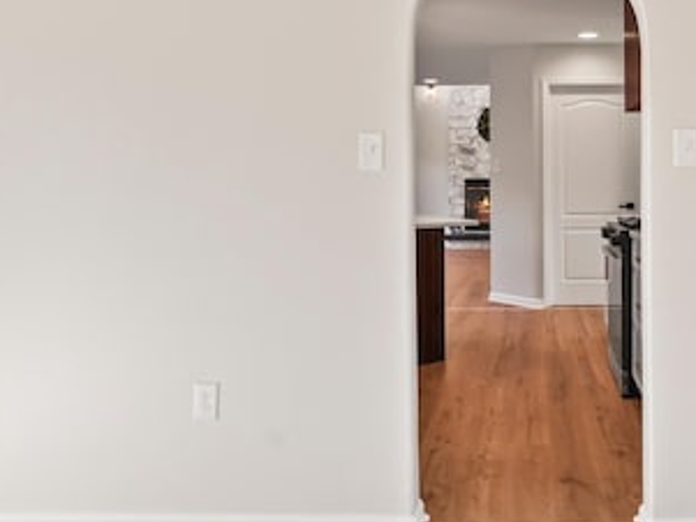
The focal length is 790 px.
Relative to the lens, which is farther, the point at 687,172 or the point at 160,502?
the point at 160,502

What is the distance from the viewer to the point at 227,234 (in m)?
2.87

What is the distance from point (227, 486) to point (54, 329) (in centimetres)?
81

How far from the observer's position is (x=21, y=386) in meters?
3.08

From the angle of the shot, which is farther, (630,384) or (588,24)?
(588,24)

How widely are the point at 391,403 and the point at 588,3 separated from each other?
11.9 feet

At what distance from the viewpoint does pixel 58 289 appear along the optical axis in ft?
9.89

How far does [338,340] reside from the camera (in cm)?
283

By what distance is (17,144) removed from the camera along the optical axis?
2.99 metres

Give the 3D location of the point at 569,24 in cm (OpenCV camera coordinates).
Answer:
(177, -190, 600)

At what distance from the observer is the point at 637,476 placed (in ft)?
10.6

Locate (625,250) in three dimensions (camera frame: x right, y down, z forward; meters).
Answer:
(1.53, -0.05, 4.19)

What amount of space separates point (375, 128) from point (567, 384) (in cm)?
254

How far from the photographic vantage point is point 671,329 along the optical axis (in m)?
2.60

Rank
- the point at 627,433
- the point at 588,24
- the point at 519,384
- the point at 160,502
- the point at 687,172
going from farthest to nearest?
1. the point at 588,24
2. the point at 519,384
3. the point at 627,433
4. the point at 160,502
5. the point at 687,172

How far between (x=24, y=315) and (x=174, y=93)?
0.93 m

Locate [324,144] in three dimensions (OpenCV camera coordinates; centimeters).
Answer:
(-7, -41, 277)

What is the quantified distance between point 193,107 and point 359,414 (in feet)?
3.98

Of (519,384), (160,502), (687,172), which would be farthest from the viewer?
(519,384)

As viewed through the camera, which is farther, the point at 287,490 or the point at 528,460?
the point at 528,460

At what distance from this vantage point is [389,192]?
9.02 feet

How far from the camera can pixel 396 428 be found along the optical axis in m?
2.82

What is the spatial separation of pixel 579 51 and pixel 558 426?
414 centimetres
